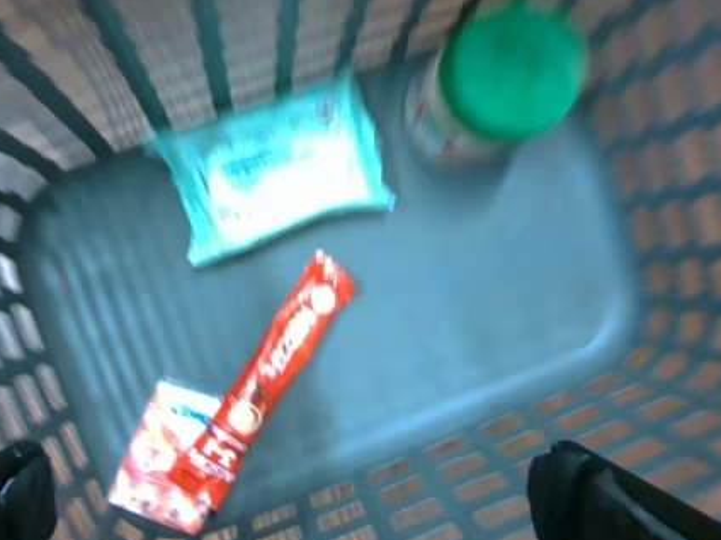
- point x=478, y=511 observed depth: 271 millimetres
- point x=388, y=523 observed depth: 281 millimetres
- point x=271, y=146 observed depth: 305 millimetres
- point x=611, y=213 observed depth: 368 millimetres
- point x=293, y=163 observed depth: 306 millimetres
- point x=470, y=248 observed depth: 358 millimetres
